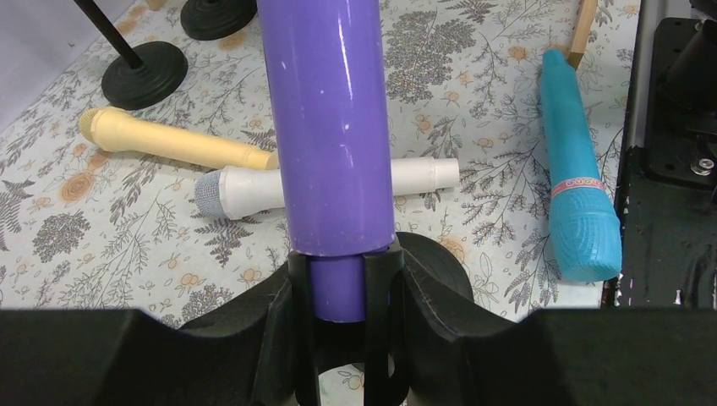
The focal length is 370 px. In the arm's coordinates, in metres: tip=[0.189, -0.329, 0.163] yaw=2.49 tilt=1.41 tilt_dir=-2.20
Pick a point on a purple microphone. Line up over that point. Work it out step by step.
Purple microphone: pixel (320, 33)
Going straight down, the gripper lands at: (354, 252)
Error right in the image: about 0.003 m
Error up in the image: about 0.031 m
Image right, in the arm's axes = (cos(yaw), sin(yaw)) = (cos(2.49), sin(2.49)) = (-0.795, 0.606)
Image up, in the arm's axes = (-sin(yaw), cos(yaw)) = (-0.606, -0.795)
Move = error right * image right + error up * image up = 0.003 * (-0.795, 0.606) + 0.031 * (-0.606, -0.795) = (-0.021, -0.023) m
New position = tip + move = (0.189, -0.329) + (-0.021, -0.023) = (0.168, -0.352) m
Length of the move = sqrt((-0.021)^2 + (-0.023)^2) = 0.031 m
Lined up before moving (within 0.02 m)? 0.031 >= 0.02, so no
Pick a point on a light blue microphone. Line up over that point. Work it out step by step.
Light blue microphone: pixel (583, 219)
Going straight down, the gripper lands at: (354, 252)
Error right in the image: about 0.142 m
Error up in the image: about 0.059 m
Image right, in the arm's axes = (cos(yaw), sin(yaw)) = (cos(2.49), sin(2.49)) = (-0.795, 0.606)
Image up, in the arm's axes = (-sin(yaw), cos(yaw)) = (-0.606, -0.795)
Move = error right * image right + error up * image up = 0.142 * (-0.795, 0.606) + 0.059 * (-0.606, -0.795) = (-0.149, 0.039) m
New position = tip + move = (0.189, -0.329) + (-0.149, 0.039) = (0.040, -0.290) m
Length of the move = sqrt((-0.149)^2 + 0.039^2) = 0.154 m
Lined up before moving (within 0.02 m)? 0.154 >= 0.02, so no
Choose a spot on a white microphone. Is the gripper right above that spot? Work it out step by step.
White microphone: pixel (238, 192)
Going straight down, the gripper lands at: (354, 252)
Error right in the image: about -0.123 m
Error up in the image: about 0.110 m
Image right, in the arm's axes = (cos(yaw), sin(yaw)) = (cos(2.49), sin(2.49)) = (-0.795, 0.606)
Image up, in the arm's axes = (-sin(yaw), cos(yaw)) = (-0.606, -0.795)
Move = error right * image right + error up * image up = -0.123 * (-0.795, 0.606) + 0.110 * (-0.606, -0.795) = (0.031, -0.162) m
New position = tip + move = (0.189, -0.329) + (0.031, -0.162) = (0.220, -0.491) m
Length of the move = sqrt(0.031^2 + (-0.162)^2) = 0.165 m
Lined up (within 0.02 m)? 0.165 >= 0.02, so no
